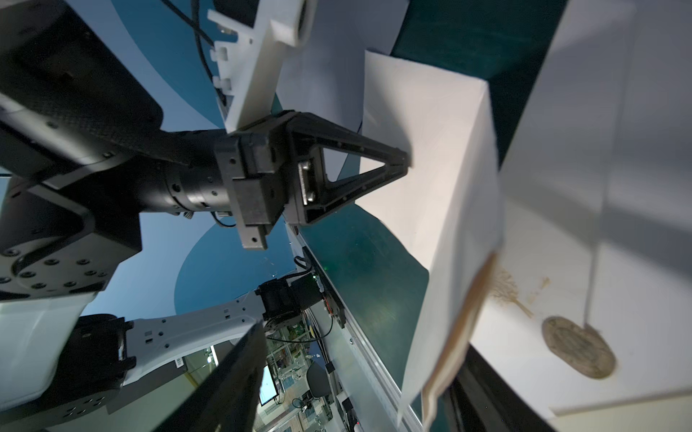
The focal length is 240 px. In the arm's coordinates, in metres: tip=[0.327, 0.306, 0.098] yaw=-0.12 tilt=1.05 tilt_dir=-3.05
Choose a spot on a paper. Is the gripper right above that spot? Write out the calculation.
Paper: pixel (430, 150)
Spot straight below the gripper: (489, 250)
Error right in the image ~ -0.052 m
Error up in the image ~ 0.033 m
Image right, in the arm's axes = (cos(yaw), sin(yaw)) = (cos(-0.12), sin(-0.12)) = (0.993, -0.120)
Image up, in the arm's axes = (-sin(yaw), cos(yaw)) = (0.120, 0.993)
Move = error right * image right + error up * image up = -0.052 * (0.993, -0.120) + 0.033 * (0.120, 0.993) = (-0.048, 0.039) m
Target = tip + move = (0.327, 0.306) + (-0.048, 0.039) = (0.279, 0.345) m
Length of the move = sqrt((-0.048)**2 + 0.039**2) = 0.062 m
Lined up (within 0.02 m)? 0.062 >= 0.02, so no
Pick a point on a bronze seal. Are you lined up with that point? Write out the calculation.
Bronze seal: pixel (578, 347)
Spot straight below the gripper: (489, 250)
Error right in the image ~ 0.047 m
Error up in the image ~ -0.013 m
Image right, in the arm's axes = (cos(yaw), sin(yaw)) = (cos(-0.12), sin(-0.12)) = (0.993, -0.120)
Image up, in the arm's axes = (-sin(yaw), cos(yaw)) = (0.120, 0.993)
Move = error right * image right + error up * image up = 0.047 * (0.993, -0.120) + (-0.013) * (0.120, 0.993) = (0.045, -0.019) m
Target = tip + move = (0.327, 0.306) + (0.045, -0.019) = (0.372, 0.287) m
Length of the move = sqrt(0.045**2 + (-0.019)**2) = 0.049 m
Lined up (within 0.02 m)? 0.049 >= 0.02, so no
